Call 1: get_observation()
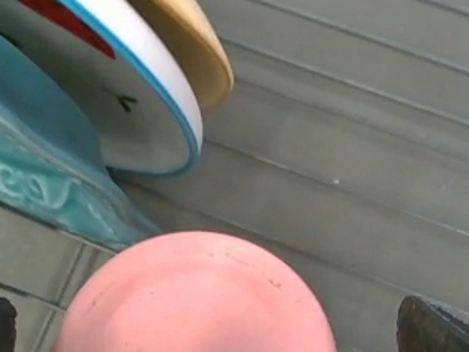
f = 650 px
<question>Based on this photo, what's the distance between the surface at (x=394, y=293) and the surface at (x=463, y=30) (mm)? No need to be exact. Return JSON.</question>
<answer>{"value_mm": 128}</answer>
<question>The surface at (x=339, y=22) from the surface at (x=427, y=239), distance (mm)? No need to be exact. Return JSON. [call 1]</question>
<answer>{"value_mm": 109}</answer>
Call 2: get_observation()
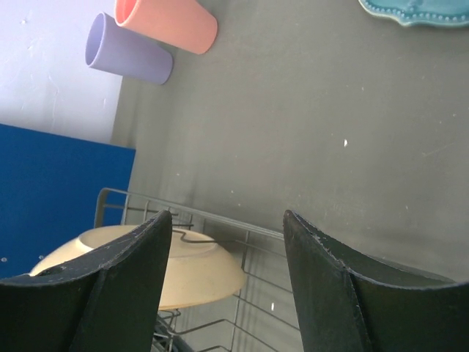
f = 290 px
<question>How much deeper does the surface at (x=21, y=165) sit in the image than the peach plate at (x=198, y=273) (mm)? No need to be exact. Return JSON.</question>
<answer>{"value_mm": 225}</answer>
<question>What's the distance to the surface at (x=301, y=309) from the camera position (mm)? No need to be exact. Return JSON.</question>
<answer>{"value_mm": 112}</answer>
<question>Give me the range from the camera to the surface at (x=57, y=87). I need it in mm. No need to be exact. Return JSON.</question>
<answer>{"value_mm": 664}</answer>
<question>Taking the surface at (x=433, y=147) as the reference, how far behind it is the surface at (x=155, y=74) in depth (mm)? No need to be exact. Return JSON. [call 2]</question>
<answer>{"value_mm": 287}</answer>
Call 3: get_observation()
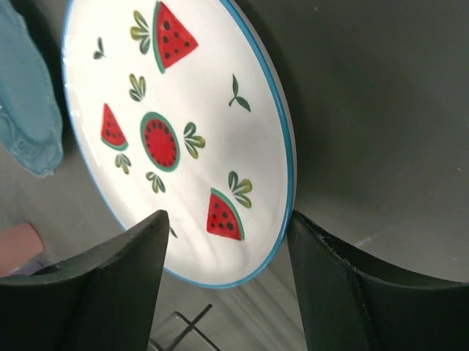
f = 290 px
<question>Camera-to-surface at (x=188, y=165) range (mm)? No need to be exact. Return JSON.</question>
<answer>{"value_mm": 190}</answer>
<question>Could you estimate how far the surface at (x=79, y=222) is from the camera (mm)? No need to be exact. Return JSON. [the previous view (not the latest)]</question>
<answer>{"value_mm": 542}</answer>
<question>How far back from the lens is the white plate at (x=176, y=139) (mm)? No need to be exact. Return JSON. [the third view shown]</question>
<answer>{"value_mm": 188}</answer>
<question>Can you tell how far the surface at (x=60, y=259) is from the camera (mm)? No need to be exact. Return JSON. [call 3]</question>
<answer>{"value_mm": 493}</answer>
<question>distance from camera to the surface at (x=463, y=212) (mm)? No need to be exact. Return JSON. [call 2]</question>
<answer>{"value_mm": 201}</answer>
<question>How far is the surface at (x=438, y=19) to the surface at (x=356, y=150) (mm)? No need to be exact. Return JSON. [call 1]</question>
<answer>{"value_mm": 75}</answer>
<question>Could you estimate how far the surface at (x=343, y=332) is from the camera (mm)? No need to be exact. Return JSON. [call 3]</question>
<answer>{"value_mm": 75}</answer>
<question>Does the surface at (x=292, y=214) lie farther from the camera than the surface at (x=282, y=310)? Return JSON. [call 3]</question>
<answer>{"value": false}</answer>
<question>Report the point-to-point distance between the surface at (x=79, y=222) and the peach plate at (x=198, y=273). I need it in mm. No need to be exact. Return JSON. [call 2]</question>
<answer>{"value_mm": 401}</answer>
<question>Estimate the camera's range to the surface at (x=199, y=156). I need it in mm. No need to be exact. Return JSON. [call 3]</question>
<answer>{"value_mm": 180}</answer>
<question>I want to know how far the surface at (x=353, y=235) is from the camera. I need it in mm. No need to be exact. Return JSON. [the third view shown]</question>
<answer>{"value_mm": 151}</answer>
